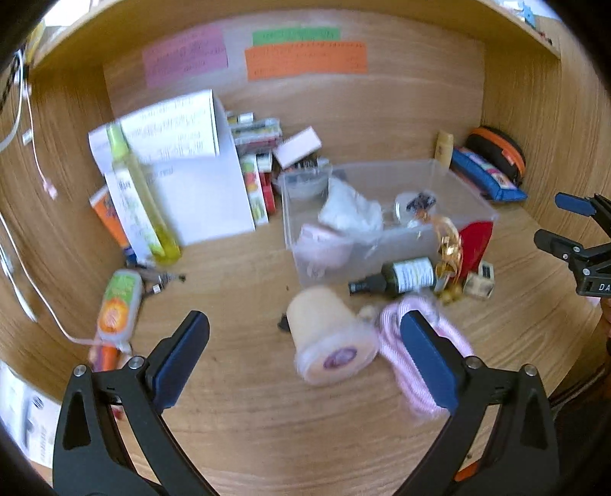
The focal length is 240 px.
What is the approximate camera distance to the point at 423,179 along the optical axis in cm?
34.7

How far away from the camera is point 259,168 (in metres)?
0.309

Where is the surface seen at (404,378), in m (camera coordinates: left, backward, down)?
(-0.080, -0.157, 0.107)

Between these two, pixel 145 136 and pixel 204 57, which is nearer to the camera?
pixel 145 136

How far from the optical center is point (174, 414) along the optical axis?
0.154 m

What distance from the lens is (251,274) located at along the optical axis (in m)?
0.283

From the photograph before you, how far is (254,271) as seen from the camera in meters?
0.288

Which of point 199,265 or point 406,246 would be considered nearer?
point 406,246

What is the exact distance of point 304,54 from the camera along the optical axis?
28.9 centimetres

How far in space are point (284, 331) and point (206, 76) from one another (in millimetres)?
392

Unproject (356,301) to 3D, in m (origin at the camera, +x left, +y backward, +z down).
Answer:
(-0.055, -0.242, 0.059)

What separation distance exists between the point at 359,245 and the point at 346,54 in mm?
336

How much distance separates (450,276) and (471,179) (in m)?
0.295

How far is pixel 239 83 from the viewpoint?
305 millimetres

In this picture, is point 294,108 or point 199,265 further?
point 294,108

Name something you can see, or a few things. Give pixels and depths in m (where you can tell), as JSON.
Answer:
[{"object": "bench", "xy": [248, 420], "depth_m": 0.157}, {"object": "pink cord", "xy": [412, 366]}, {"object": "tall yellow bottle", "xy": [138, 195], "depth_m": 0.231}, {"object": "tipped-over cup", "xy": [328, 340], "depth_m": 0.146}, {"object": "clear bin", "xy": [451, 174]}, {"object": "dark bottle", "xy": [401, 277], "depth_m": 0.213}]

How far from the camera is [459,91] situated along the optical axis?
0.346 meters

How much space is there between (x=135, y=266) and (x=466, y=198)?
1.637 ft
